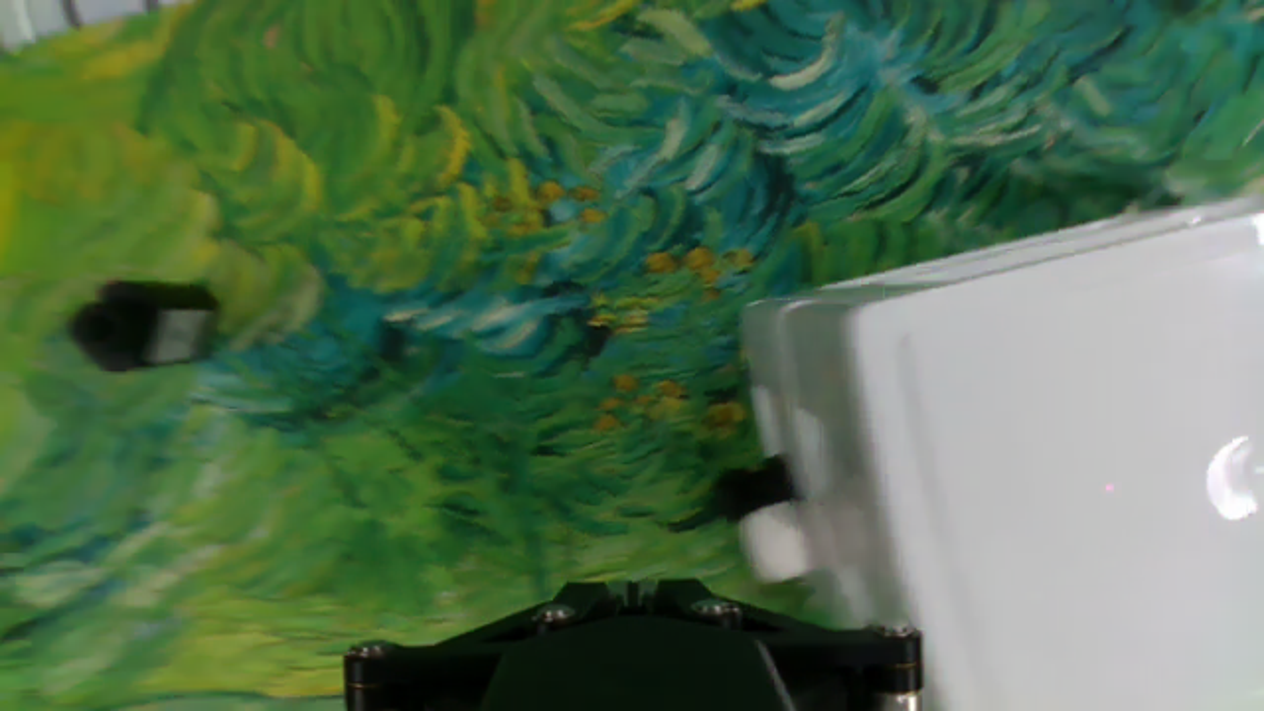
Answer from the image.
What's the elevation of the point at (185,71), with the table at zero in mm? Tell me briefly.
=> It's 0 millimeters up.
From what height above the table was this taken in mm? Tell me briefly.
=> The camera is at 460 millimeters.
